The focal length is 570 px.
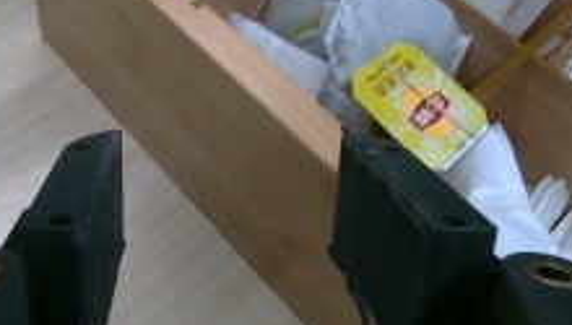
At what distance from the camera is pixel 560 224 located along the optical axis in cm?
19.2

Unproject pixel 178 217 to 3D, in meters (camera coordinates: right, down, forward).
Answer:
(-0.040, 0.020, 0.204)

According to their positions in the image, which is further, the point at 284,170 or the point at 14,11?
the point at 14,11

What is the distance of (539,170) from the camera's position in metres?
0.197

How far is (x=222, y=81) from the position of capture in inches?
6.06

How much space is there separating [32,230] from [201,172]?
12.1 cm

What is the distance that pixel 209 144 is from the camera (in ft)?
0.579

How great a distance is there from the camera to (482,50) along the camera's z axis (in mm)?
188

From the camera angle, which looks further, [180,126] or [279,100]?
[180,126]

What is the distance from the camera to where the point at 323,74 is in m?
0.159

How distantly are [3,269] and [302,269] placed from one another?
11.9cm

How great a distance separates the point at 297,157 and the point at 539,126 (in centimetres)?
8.5

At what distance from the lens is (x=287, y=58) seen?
0.162 meters

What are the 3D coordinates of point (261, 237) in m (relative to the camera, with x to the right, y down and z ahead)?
(-0.009, 0.024, 0.185)

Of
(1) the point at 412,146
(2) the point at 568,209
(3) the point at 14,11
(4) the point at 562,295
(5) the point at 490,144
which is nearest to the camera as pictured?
(4) the point at 562,295

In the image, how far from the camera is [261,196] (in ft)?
0.560

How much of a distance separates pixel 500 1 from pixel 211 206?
0.128m

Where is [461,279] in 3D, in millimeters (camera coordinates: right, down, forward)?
(23, 15, 80)

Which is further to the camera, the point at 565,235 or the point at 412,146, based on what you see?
the point at 565,235

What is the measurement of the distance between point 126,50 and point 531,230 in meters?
0.131

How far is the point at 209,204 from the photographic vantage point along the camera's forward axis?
0.199m

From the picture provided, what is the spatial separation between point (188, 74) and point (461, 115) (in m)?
0.075

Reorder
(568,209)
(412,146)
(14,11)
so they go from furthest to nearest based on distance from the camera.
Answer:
(14,11), (568,209), (412,146)
